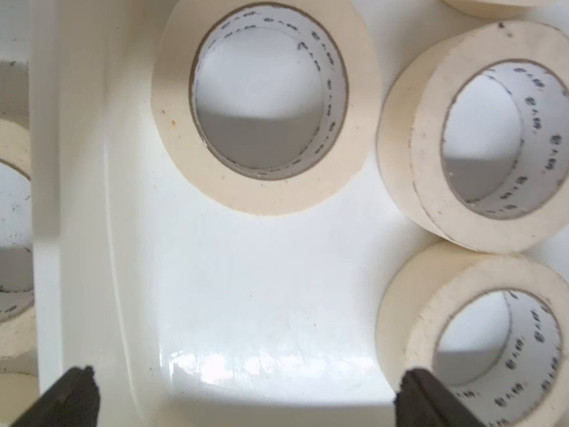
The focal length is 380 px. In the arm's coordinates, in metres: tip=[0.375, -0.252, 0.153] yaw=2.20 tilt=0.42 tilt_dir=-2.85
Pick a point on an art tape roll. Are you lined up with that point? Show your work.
Art tape roll: pixel (522, 55)
Spot straight below the gripper: (217, 245)
Error right in the image ≈ 0.157 m
Error up in the image ≈ 0.100 m
Image right, in the arm's axes = (cos(yaw), sin(yaw)) = (cos(2.20), sin(2.20)) = (-0.589, 0.808)
Image up, in the arm's axes = (-sin(yaw), cos(yaw)) = (-0.808, -0.589)
Move = error right × image right + error up × image up = 0.157 × (-0.589, 0.808) + 0.100 × (-0.808, -0.589) = (-0.173, 0.068) m
New position = tip + move = (0.375, -0.252) + (-0.173, 0.068) = (0.202, -0.184) m
Distance to move = √((-0.173)² + 0.068²) = 0.186 m
Lined up (within 0.02 m)? 0.186 ≥ 0.02, so no
